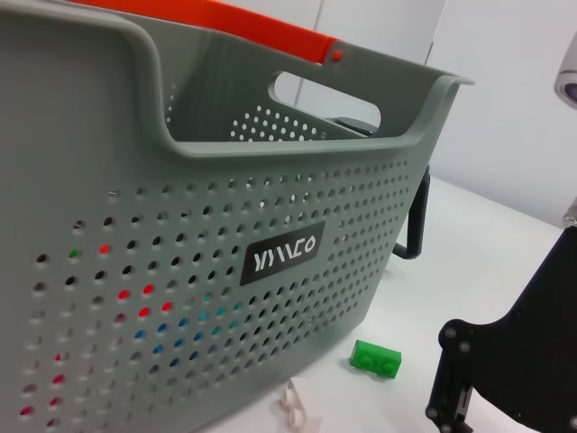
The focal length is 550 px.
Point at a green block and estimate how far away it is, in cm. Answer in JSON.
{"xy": [370, 356], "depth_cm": 36.7}
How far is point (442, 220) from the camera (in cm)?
73.0
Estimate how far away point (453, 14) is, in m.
0.905
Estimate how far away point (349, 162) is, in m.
0.272
